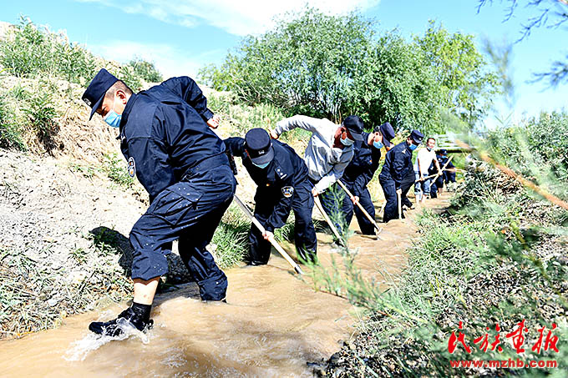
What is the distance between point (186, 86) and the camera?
378 centimetres

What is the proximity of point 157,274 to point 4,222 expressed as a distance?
1.70 metres

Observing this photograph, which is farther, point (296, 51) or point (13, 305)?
point (296, 51)

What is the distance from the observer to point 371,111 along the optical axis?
1409cm

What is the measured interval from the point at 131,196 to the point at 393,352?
3.75 metres

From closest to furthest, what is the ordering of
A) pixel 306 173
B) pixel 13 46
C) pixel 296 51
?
pixel 306 173
pixel 13 46
pixel 296 51

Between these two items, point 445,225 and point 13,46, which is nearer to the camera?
point 445,225

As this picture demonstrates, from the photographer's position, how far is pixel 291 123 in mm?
5352

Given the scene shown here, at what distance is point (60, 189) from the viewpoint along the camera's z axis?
13.9ft

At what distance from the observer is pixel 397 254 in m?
5.47

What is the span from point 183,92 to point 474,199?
452cm

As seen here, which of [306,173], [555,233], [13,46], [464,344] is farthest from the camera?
[13,46]

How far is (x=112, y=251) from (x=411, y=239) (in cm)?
360

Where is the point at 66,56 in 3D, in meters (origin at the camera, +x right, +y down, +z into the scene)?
(-3.72, -2.27, 7.04)

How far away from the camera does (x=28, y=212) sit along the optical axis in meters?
3.80

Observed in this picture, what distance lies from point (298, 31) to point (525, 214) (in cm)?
1108

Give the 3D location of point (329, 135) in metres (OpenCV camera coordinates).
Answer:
(0.59, -0.69, 5.30)

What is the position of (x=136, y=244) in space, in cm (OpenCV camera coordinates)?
(-103, 38, 286)

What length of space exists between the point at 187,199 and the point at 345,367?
1.55m

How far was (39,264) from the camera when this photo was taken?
11.1 ft

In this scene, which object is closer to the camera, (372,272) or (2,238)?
(2,238)

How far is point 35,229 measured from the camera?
11.9ft

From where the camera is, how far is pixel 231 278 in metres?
4.55
